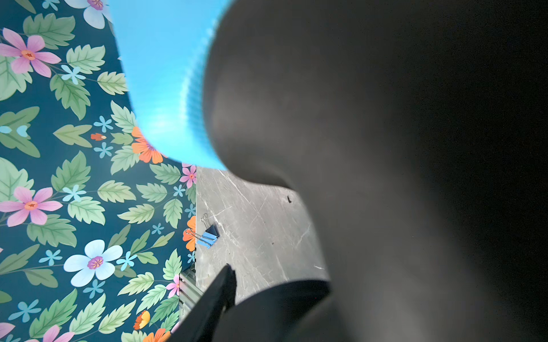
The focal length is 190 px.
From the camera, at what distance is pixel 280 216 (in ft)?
1.097

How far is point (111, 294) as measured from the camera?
44.0 centimetres

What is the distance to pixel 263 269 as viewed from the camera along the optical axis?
1.185 ft

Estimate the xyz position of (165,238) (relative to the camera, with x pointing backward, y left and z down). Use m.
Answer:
(-0.525, 0.333, 0.189)

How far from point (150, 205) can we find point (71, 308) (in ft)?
0.730

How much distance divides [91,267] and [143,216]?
0.124 m

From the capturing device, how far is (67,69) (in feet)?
1.206

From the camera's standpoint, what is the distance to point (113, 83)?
421 millimetres

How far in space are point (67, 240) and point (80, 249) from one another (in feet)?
0.098

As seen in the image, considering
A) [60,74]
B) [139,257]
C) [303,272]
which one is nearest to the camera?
[303,272]

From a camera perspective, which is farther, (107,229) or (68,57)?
(107,229)

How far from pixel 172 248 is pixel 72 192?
9.99 inches

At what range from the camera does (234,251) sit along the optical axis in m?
0.412

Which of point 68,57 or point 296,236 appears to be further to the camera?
point 68,57

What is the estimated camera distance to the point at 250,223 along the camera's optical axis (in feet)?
1.249

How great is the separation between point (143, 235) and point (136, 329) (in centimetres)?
22.1

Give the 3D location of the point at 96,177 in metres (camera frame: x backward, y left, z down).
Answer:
(-0.410, 0.408, 0.026)

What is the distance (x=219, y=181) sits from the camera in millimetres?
440

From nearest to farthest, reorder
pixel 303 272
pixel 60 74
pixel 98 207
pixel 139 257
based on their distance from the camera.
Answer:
1. pixel 303 272
2. pixel 60 74
3. pixel 98 207
4. pixel 139 257

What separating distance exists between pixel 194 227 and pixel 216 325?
592 mm

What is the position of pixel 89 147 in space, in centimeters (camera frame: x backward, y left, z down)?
(-39.8, 41.2, -3.3)

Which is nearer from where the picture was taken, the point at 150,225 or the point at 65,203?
the point at 65,203

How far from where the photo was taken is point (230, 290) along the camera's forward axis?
3.28 inches
